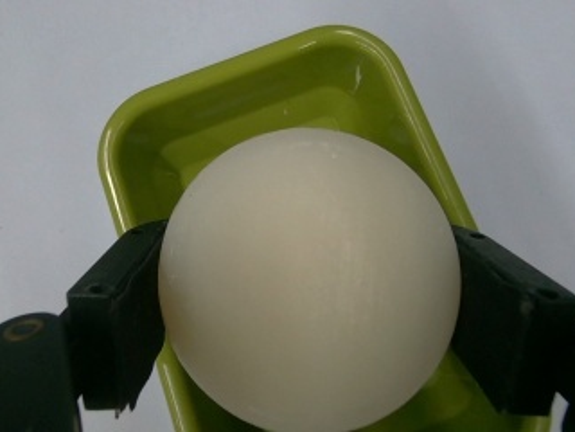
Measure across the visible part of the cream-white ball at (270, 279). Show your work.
Actual size ≈ 5.7 cm
Edges: (160, 279), (459, 279)
Size in the image = 459 - 160 = 299 px
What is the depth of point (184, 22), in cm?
15.8
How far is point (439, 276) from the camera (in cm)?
7.0
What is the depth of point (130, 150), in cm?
11.6
